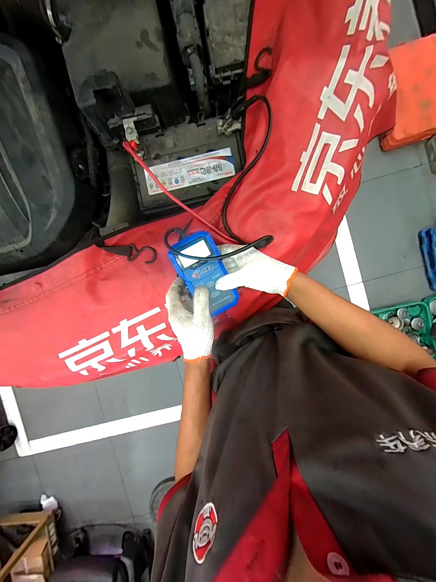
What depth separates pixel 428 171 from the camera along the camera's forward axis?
130.6 centimetres

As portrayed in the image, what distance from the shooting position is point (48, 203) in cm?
53.6

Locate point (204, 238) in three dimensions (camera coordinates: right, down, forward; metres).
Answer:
(-0.024, -0.093, 0.366)

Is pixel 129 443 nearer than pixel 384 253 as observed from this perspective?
No

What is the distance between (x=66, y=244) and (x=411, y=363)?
2.646 feet

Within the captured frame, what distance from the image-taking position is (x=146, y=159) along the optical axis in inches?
18.32

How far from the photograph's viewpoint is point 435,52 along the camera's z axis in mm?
1191

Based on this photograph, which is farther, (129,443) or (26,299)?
(129,443)

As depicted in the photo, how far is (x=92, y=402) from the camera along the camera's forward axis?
152.4cm

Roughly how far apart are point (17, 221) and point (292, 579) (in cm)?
80.6

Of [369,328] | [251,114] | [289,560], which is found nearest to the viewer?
[289,560]

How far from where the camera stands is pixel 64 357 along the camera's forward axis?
1.477 ft

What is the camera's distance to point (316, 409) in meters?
0.208

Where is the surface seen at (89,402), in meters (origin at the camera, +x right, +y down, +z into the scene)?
(-0.949, 0.828, 1.535)

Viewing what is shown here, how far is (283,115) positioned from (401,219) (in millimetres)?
1429

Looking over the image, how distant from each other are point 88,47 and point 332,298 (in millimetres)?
686

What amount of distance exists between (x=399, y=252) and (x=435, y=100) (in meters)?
0.876

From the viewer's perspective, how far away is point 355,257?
4.401ft

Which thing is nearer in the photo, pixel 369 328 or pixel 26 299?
pixel 369 328

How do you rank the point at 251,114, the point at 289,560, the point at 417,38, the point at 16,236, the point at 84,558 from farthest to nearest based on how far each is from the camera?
the point at 84,558 → the point at 417,38 → the point at 16,236 → the point at 251,114 → the point at 289,560

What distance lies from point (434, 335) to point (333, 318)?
4.779ft

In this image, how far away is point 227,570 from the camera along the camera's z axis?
0.138 metres

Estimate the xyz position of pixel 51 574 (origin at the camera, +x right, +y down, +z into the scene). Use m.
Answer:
(-1.174, 1.994, 1.460)
